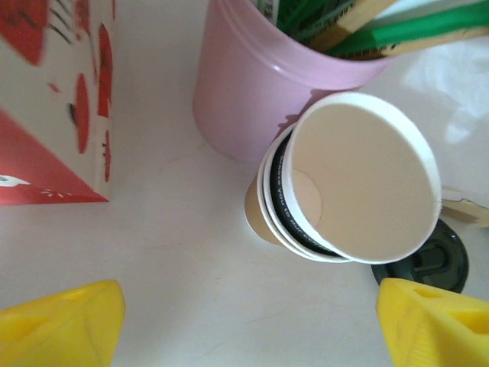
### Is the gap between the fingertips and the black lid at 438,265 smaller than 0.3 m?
yes

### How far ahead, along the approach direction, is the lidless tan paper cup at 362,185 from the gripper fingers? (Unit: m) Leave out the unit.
0.104

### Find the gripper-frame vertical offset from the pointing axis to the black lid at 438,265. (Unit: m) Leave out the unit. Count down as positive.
0.113

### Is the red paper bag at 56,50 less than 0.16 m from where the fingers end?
yes

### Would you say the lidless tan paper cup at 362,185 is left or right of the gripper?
right

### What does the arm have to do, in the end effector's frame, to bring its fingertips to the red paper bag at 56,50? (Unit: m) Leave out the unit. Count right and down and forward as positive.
-0.070, -0.069, 0.049

